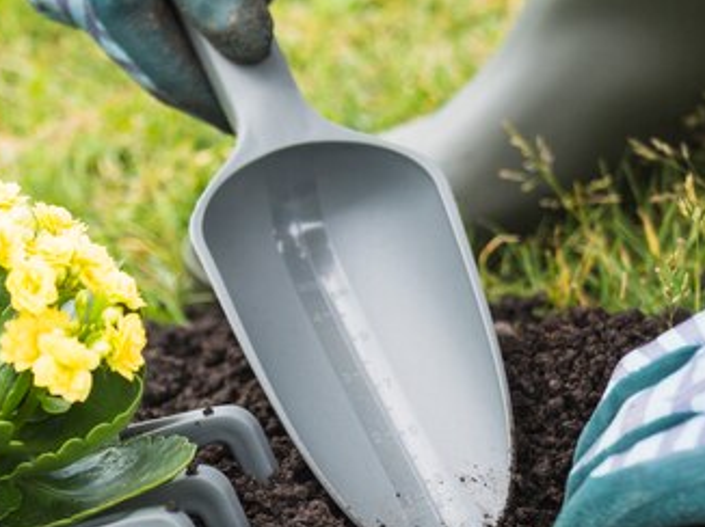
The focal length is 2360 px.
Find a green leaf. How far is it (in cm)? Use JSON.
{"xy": [100, 482], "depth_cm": 69.8}
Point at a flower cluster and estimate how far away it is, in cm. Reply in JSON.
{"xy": [1, 290], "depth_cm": 70.1}
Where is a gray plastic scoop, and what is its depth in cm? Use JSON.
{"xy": [360, 312], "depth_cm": 79.6}
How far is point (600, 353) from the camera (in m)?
0.778
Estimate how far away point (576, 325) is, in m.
0.802
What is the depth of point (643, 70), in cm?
91.1
